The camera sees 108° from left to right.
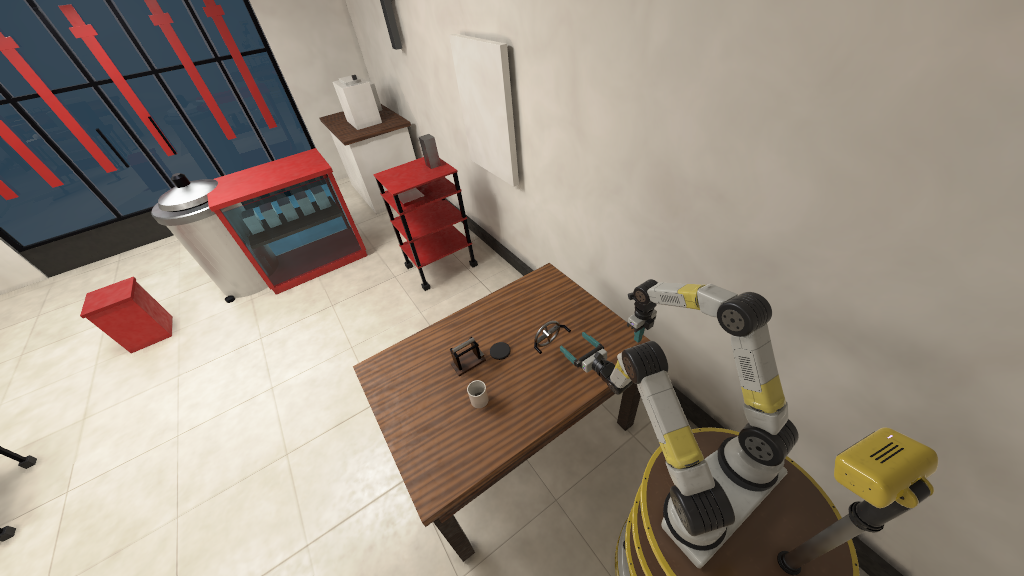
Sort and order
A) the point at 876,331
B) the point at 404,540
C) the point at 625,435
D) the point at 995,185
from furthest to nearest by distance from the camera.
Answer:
1. the point at 625,435
2. the point at 404,540
3. the point at 876,331
4. the point at 995,185

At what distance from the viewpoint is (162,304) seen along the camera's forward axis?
11.822 feet

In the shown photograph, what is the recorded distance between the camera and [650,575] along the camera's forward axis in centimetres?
124.5

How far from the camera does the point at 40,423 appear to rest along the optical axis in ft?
8.948

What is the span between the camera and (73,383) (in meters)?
2.978

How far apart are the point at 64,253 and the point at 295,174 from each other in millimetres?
3217

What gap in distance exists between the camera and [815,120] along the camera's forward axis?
3.855 feet

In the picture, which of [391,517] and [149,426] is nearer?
[391,517]

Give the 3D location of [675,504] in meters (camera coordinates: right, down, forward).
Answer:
(0.447, 0.591, 1.031)

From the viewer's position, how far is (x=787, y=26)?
113.0 centimetres

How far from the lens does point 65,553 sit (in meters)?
2.078

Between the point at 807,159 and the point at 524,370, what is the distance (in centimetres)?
133.0

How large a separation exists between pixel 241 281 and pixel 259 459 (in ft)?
5.960

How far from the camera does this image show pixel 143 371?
3.002m

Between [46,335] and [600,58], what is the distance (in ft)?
16.909

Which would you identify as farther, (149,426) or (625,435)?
(149,426)

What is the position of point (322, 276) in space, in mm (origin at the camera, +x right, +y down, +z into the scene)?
(-1854, -112, 3693)

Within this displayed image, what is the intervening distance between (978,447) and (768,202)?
3.284 feet

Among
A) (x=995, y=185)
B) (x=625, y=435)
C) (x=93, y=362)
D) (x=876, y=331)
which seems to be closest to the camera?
(x=995, y=185)

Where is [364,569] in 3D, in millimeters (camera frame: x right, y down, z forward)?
(-741, 1414, 1896)

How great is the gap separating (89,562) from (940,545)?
3.985 meters

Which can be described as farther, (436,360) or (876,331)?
(436,360)

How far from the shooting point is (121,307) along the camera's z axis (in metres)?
2.951
